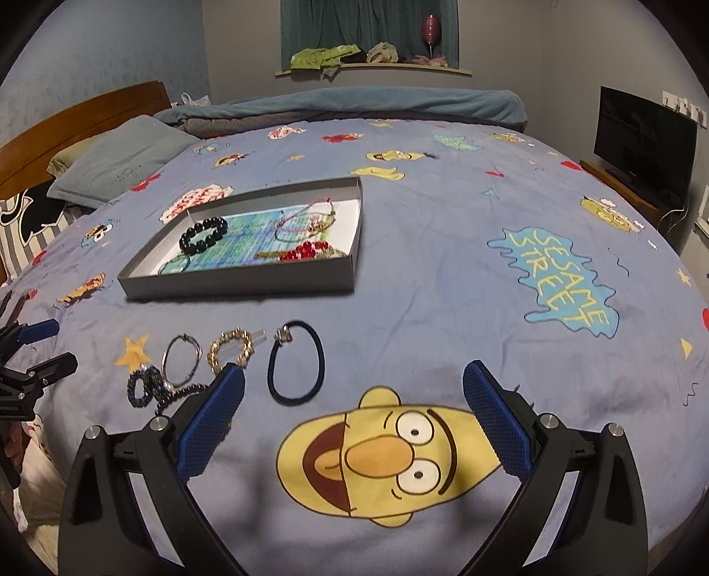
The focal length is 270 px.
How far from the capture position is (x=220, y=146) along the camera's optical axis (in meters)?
0.838

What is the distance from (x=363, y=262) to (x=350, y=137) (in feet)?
2.084

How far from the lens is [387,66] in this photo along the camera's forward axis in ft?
5.338

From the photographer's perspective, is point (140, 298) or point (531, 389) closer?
point (531, 389)

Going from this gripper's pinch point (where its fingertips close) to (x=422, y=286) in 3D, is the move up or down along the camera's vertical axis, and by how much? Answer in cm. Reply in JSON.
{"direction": "up", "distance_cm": 4.0}

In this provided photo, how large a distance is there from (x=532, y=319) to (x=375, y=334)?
135 mm

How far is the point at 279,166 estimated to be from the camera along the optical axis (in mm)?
561

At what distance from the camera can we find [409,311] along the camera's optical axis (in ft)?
0.671

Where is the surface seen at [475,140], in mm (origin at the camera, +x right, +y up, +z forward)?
(370, 449, 662)

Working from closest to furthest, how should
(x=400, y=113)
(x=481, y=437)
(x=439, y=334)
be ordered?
(x=481, y=437), (x=439, y=334), (x=400, y=113)

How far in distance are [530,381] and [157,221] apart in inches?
23.89

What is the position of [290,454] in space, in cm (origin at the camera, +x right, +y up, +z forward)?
(-3.5, -9.6, 13.6)

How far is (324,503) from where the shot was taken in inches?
4.66

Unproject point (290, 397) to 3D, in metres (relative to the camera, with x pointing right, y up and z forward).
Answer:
(-0.038, -0.068, 0.162)

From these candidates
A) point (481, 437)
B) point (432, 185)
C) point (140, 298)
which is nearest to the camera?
point (481, 437)

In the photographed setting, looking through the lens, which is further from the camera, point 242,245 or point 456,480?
point 242,245

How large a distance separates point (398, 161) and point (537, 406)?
1.633 ft

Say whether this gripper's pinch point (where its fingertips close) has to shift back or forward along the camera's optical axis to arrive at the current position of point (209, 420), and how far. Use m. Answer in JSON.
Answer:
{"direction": "back", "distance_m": 0.055}

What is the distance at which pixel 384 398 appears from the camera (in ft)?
0.506

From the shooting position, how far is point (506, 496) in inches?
4.06

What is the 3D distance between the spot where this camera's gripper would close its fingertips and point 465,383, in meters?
0.054

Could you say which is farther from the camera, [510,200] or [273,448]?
[510,200]

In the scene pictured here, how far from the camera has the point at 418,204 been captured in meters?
0.343

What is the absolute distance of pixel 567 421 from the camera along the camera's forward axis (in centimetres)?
12.3

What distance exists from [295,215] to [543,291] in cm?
30.8

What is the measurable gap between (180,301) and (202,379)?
0.349 feet

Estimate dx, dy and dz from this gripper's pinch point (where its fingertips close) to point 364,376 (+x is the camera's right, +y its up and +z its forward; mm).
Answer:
(7, -17, 36)
